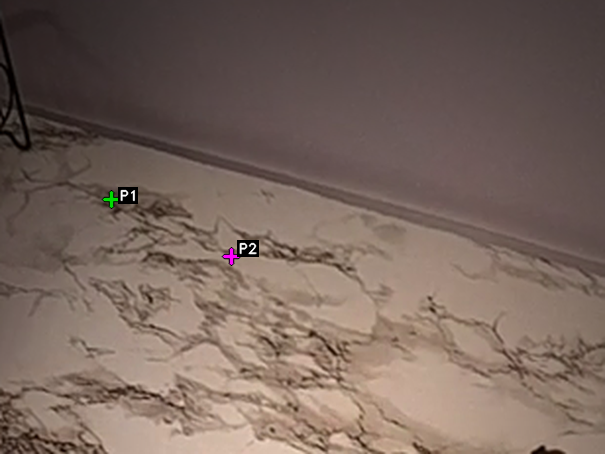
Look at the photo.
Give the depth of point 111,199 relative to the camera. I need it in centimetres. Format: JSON {"answer_cm": 56.8}
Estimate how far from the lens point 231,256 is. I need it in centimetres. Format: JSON {"answer_cm": 52.5}
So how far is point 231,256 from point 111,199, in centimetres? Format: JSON {"answer_cm": 12.6}
